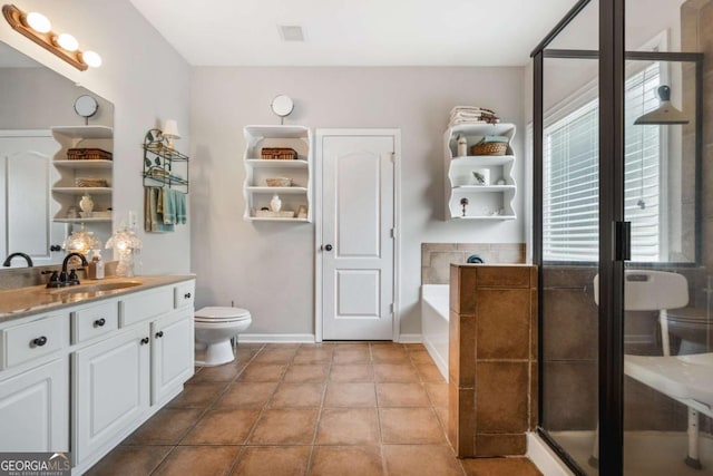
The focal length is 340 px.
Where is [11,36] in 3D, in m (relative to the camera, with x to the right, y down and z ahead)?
(-1.64, -0.96, 1.64)

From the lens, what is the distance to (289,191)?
3.22 meters

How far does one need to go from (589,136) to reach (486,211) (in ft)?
6.69

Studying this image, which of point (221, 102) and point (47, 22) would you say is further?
point (221, 102)

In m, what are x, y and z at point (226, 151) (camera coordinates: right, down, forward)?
(-1.27, -0.85, 3.37)

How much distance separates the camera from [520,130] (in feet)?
11.0

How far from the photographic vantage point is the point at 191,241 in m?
3.36

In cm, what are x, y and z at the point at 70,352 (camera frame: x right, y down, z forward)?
(-115, 46, 138)

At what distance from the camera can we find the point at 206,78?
3383mm

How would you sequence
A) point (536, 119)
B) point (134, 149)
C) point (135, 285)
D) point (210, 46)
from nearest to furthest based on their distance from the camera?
point (536, 119), point (135, 285), point (134, 149), point (210, 46)

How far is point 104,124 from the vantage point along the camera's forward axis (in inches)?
86.2

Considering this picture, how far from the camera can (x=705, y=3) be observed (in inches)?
35.5

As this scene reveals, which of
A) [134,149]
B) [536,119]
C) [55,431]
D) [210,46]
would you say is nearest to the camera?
[55,431]

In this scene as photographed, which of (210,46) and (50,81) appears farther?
(210,46)

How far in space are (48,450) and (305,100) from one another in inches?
120

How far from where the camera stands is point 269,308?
133 inches

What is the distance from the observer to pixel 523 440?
63.0 inches

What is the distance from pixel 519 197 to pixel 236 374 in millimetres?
2978

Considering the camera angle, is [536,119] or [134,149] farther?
[134,149]

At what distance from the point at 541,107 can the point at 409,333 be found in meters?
2.36

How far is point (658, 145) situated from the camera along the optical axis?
1.02 m

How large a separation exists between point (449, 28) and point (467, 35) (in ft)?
0.65

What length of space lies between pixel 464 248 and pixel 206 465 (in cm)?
267
